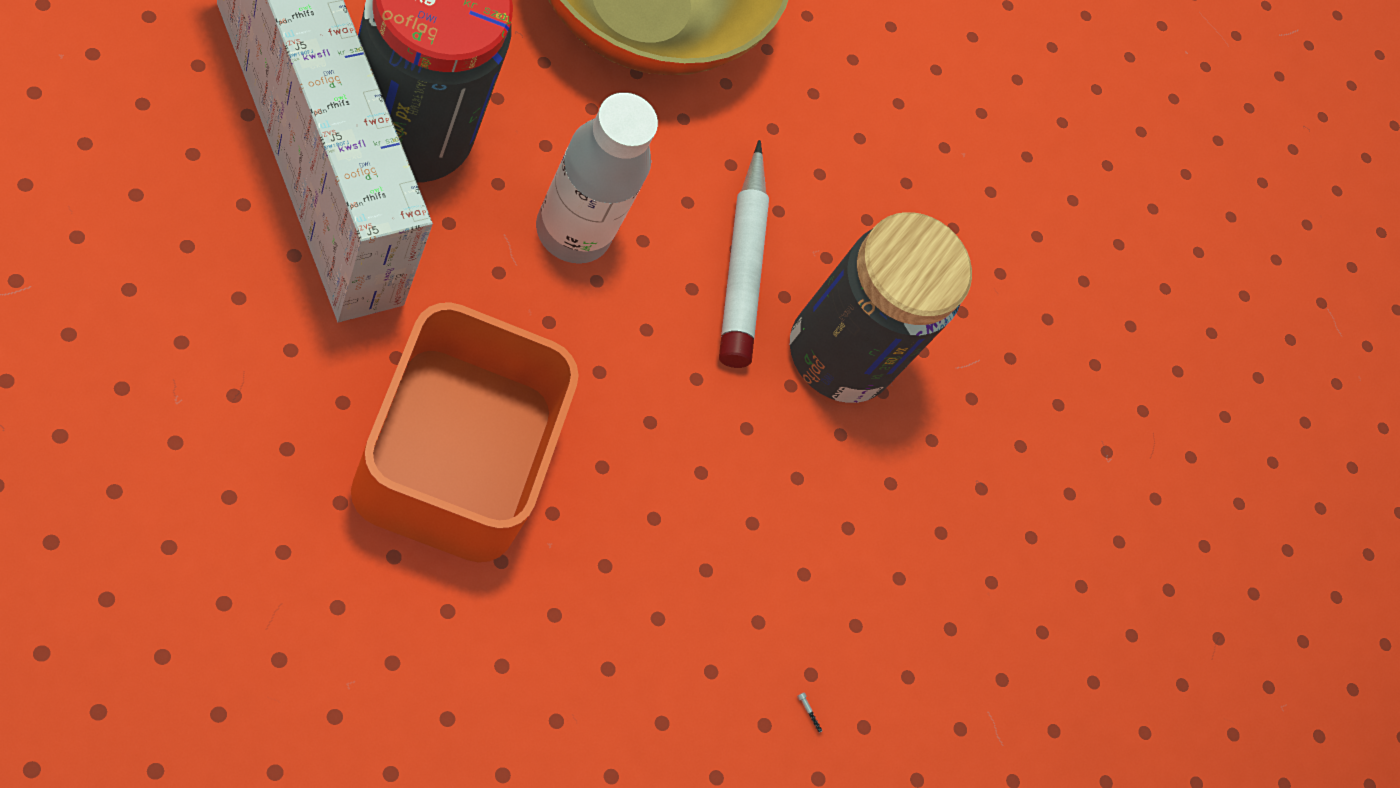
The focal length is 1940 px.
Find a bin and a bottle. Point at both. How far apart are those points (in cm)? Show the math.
Bin: at (465, 433), depth ≈ 99.8 cm
Bottle: at (598, 180), depth ≈ 97.9 cm
Difference across the image ≈ 14.6 cm
Depth difference = 99.8 - 97.9 = 1.9 cm
Distance = sqrt(difference across the image^2 + depth difference^2) = sqrt(14.6^2 + 1.9^2) = 14.7 cm
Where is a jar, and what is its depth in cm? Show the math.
Pixel: (880, 307)
Edges: (837, 266), (923, 348)
Span in the image = sqrt((923 - 837)^2 + (348 - 266)^2) = 119 px
Actual span ≈ 6.1 cm
Distance = focal length * actual span / span in the image = 1940 * 6.1 / 119 = 99.4 cm
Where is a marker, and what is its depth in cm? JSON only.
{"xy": [745, 267], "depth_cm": 106.6}
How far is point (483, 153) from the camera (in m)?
1.067
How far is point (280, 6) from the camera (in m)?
0.956
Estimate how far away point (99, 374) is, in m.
0.958
